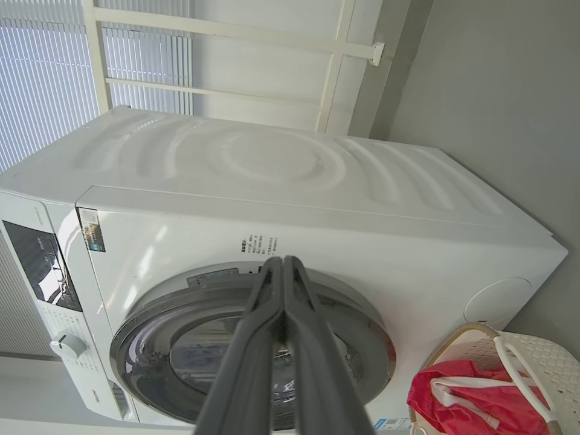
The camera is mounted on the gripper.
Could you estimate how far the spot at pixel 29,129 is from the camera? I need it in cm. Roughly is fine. 122 cm
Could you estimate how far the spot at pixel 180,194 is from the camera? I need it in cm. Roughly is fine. 42 cm
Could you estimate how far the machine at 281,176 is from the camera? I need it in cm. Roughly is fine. 52 cm
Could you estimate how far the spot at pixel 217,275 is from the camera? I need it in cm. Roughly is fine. 41 cm
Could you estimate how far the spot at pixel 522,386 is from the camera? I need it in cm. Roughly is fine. 35 cm
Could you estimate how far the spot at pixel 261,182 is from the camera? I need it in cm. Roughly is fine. 49 cm
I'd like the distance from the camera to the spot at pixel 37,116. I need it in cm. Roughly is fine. 120 cm
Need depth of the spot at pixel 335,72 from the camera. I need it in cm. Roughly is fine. 118 cm
